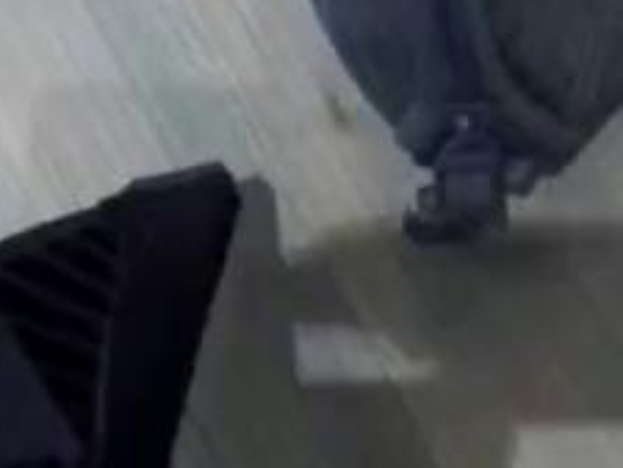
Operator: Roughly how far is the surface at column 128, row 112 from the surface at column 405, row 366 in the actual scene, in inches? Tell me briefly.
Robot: Best guess: 3.4 inches.
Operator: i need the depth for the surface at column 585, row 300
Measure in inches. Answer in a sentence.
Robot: The camera is 8.9 inches from the surface at column 585, row 300.
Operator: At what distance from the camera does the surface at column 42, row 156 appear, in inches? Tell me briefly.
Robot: Looks like 9.7 inches.
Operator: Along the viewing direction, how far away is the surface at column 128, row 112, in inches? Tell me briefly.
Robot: About 9.5 inches from the camera.
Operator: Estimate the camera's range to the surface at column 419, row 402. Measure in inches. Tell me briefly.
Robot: Around 9.2 inches.
